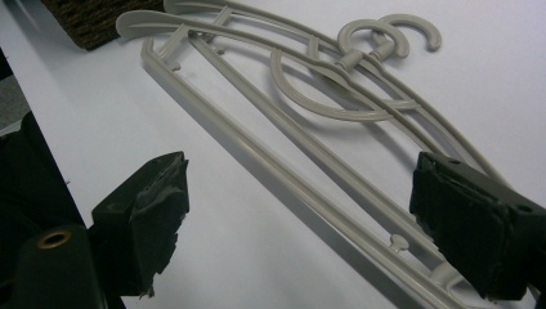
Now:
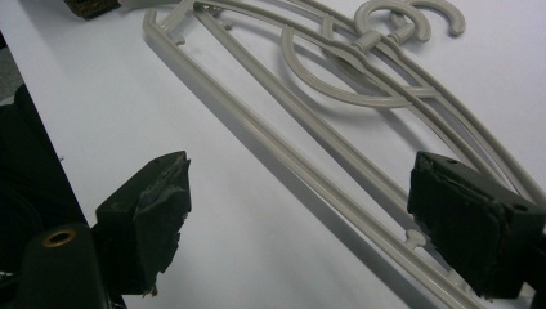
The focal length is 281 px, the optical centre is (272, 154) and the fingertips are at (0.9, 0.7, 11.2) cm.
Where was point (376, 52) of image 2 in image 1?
[360, 69]
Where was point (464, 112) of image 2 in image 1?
[442, 122]
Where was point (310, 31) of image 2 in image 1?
[297, 53]
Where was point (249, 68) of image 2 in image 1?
[242, 90]
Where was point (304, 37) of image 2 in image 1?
[291, 59]
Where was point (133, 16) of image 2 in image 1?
[132, 45]
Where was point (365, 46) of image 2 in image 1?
[347, 65]
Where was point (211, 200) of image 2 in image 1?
[208, 214]
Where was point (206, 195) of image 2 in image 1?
[204, 210]
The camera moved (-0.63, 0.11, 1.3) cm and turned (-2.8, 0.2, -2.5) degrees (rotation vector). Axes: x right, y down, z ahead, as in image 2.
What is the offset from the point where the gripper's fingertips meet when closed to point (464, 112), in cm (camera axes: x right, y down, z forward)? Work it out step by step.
In image 1: (442, 122)
Lens distortion: small
Corrected for the turn = (442, 122) rotated by (2.8, -0.2, 2.5) degrees = (443, 116)
Parallax in x = 443 − 464 = -21 px
Pixels from centre = 443 − 272 = 171 px
Depth = (focal length × move right − pixels from centre × move ahead) / parallax = (281 × (-0.63) − 171 × 1.3) / (-21) = (-177.03 − 222.3) / (-21) = -399.33 / (-21) = 19.0 cm
Right of the camera = (x − centre x) × depth / focal length = (464 − 272) × 19.0 / 281 = 13.0 cm
Down from the camera = (y − centre y) × depth / focal length = (112 − 154) × 19.0 / 281 = -2.8 cm
From the fingertips = (right, down, depth) − fingertips = (13.0, -2.8, 19.0) − (0.9, 0.7, 11.2) = (12.1, -3.5, 7.8) cm
Would the fingertips close on that exact spot? no
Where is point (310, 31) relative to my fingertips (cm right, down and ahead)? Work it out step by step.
In image 1: (297, 53)
Lens distortion: small
Corrected for the turn = (297, 53) rotated by (2.8, -0.2, 2.5) degrees = (301, 38)
Parallax in x = 301 − 310 = -9 px, too small to triangulate
Estimated depth ≈ 23.4 cm
Right of the camera = (x − centre x) × depth / focal length = (310 − 272) × 23.4 / 281 = 3.2 cm
Down from the camera = (y − centre y) × depth / focal length = (31 − 154) × 23.4 / 281 = -10.2 cm
From the fingertips = (right, down, depth) − fingertips = (3.2, -10.2, 23.4) − (0.9, 0.7, 11.2) = (2.3, -10.9, 12.2) cm
Would the fingertips close on that exact spot? no
